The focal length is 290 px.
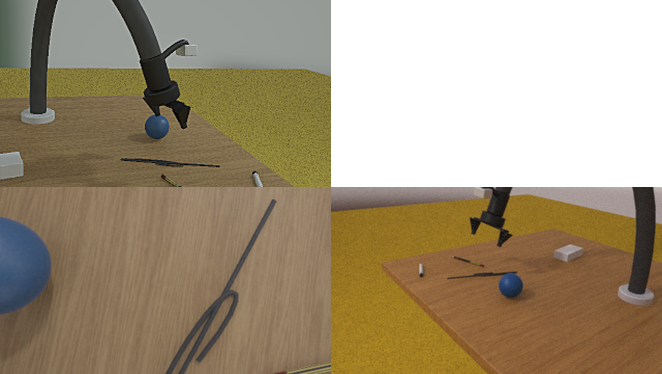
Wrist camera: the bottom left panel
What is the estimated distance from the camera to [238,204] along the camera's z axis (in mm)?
236

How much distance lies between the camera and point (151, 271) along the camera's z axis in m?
0.242

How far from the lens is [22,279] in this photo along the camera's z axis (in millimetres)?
199

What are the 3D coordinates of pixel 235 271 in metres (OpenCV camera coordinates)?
(0.057, -0.008, 0.232)

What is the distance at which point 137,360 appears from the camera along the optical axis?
24.2 cm

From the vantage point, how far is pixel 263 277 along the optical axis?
9.22 inches

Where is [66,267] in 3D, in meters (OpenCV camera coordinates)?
(-0.074, -0.011, 0.247)

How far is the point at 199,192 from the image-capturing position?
9.42 inches

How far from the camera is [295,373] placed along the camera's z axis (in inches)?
8.82

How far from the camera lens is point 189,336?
0.235m

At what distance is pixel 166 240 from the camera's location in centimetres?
24.1
